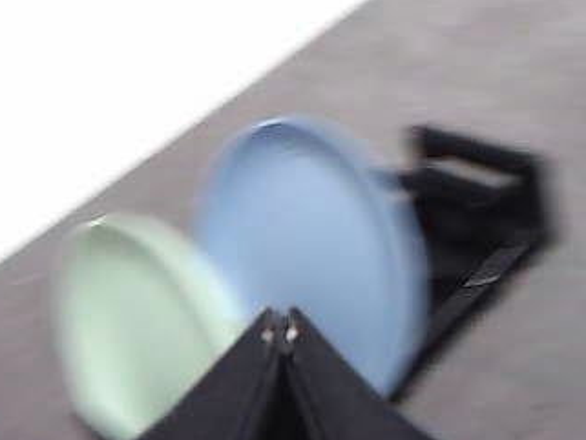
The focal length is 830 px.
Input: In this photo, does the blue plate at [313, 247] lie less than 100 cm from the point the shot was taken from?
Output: yes
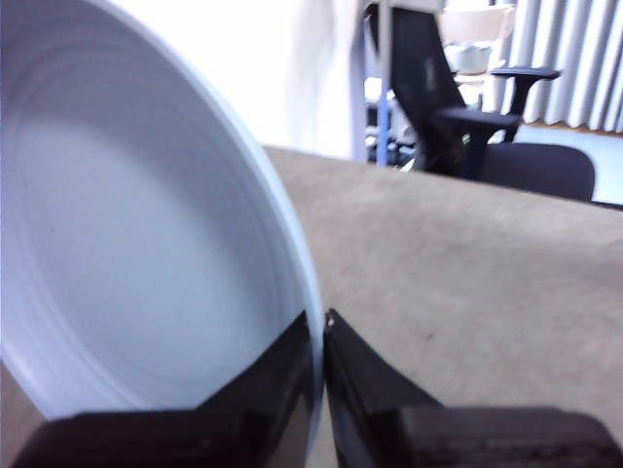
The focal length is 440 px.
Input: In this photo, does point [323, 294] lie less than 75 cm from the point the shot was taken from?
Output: yes
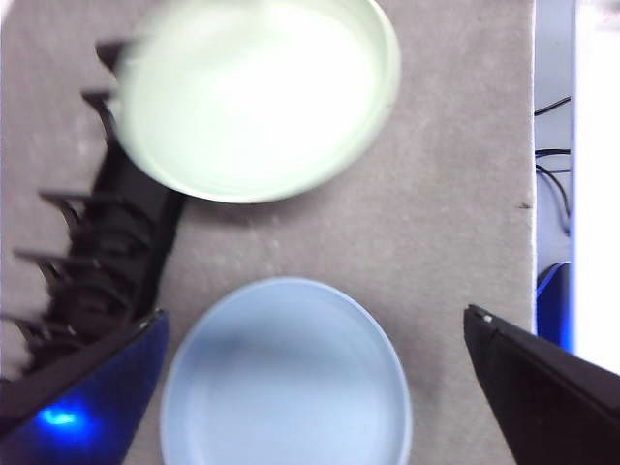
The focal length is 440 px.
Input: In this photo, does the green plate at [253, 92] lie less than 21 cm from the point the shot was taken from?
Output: no
